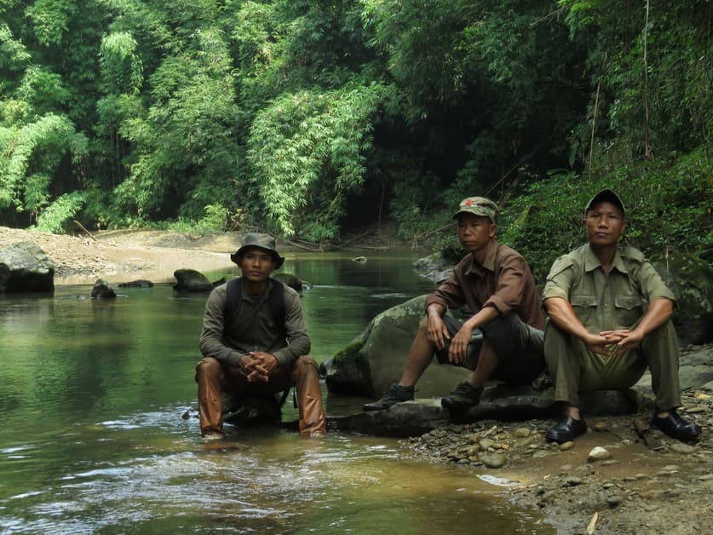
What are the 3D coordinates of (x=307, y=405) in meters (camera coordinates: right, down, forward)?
(-0.31, 0.89, 5.38)

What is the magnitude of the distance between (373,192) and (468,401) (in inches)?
1115

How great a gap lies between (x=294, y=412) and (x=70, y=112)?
36467 millimetres

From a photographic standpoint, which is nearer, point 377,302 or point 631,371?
point 631,371

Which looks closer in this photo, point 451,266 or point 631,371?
point 631,371

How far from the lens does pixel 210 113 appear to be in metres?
33.4

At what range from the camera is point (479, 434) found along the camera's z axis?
16.0 ft

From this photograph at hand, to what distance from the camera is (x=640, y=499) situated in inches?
140

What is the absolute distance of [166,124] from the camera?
1364 inches

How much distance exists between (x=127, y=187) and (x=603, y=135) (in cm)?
2284

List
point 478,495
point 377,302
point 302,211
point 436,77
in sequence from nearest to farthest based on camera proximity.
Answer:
point 478,495, point 377,302, point 436,77, point 302,211

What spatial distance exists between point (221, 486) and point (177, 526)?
0.58m

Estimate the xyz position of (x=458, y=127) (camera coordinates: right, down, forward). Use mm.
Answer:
(3709, -5086, 30402)

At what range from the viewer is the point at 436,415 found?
5152mm

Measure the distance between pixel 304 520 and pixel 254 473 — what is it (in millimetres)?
825

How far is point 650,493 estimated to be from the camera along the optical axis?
3608 mm

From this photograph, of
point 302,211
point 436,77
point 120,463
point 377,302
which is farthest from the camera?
point 302,211

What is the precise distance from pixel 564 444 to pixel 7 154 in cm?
3376

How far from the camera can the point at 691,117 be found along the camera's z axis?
10798 millimetres

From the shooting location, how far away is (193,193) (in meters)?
35.1

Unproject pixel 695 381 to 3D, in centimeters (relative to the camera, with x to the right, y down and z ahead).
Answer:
(220, 74, 544)

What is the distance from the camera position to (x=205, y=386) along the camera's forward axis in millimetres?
5213

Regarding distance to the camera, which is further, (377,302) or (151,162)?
(151,162)
